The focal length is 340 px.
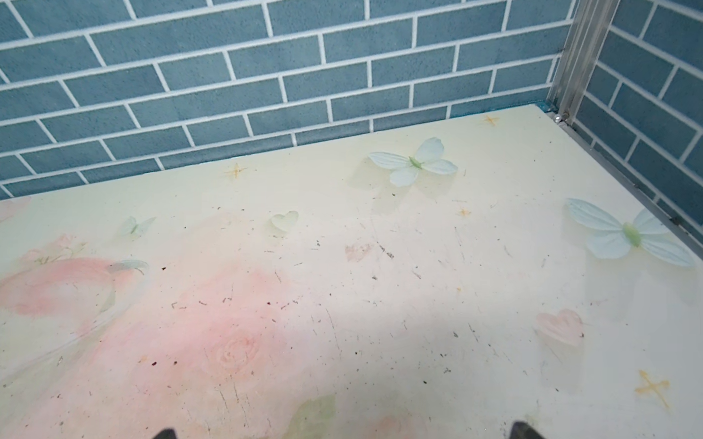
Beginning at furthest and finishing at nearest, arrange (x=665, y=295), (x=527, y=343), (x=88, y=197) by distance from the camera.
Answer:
(x=88, y=197)
(x=665, y=295)
(x=527, y=343)

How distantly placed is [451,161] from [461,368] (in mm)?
270

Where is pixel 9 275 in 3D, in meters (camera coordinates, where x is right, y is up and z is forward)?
(-0.413, -0.064, 0.388)

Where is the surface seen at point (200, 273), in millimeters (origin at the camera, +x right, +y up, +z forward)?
(-166, -58, 363)

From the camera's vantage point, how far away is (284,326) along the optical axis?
310 millimetres

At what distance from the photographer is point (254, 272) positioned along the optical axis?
0.358 m

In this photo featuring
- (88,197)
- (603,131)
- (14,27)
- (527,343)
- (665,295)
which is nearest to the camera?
(527,343)

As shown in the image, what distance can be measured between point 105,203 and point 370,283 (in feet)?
1.303

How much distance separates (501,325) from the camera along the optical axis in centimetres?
29.5

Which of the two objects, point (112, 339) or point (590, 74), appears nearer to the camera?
point (112, 339)

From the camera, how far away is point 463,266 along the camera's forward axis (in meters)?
0.342

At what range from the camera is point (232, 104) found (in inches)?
19.90

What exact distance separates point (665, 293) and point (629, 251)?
0.047 m

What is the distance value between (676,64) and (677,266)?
22.7 centimetres

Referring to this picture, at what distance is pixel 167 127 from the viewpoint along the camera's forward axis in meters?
0.511

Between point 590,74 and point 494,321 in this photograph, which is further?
point 590,74

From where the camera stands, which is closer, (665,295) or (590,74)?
(665,295)

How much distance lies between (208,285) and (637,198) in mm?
481

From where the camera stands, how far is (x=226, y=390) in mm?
271

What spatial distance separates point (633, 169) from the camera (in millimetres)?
476

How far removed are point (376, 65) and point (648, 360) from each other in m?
0.436

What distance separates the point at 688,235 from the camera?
409mm

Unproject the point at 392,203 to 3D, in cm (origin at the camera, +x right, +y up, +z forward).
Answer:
(4.9, 1.6, 41.7)
